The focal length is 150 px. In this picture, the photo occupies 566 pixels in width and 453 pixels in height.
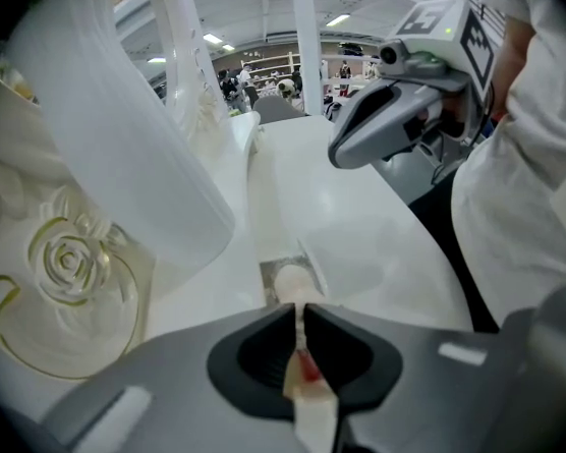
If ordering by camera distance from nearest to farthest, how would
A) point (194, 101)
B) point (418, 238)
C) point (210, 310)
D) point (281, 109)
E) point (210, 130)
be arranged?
point (210, 310) < point (418, 238) < point (194, 101) < point (210, 130) < point (281, 109)

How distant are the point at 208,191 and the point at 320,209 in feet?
0.68

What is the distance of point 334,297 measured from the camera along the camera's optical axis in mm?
190

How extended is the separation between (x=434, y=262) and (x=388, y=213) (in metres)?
0.12

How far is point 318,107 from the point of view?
211.7 cm

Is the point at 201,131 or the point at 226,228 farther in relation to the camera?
the point at 201,131

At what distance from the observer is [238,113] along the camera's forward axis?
2.55 metres

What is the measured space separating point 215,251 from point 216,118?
18.96 inches

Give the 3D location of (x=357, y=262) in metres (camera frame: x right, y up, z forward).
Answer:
(0.112, -0.054, 0.211)

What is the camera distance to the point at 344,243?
0.766 feet

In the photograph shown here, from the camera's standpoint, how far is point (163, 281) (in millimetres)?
147

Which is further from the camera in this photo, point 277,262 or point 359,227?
point 359,227

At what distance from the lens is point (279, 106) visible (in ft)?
3.61

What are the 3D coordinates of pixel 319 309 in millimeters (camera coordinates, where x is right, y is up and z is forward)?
(24, -57, 94)

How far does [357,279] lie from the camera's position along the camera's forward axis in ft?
0.65

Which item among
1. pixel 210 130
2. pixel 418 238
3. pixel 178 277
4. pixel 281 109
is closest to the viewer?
pixel 178 277

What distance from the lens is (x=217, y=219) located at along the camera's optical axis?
0.14 m

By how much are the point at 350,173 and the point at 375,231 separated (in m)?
0.17

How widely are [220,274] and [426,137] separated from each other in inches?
9.91

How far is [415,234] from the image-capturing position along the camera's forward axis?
0.21m

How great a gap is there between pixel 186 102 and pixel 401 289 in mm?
530

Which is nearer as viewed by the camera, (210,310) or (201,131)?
(210,310)

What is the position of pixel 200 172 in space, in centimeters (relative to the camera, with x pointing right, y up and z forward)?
(-7.4, 4.7, 12.4)
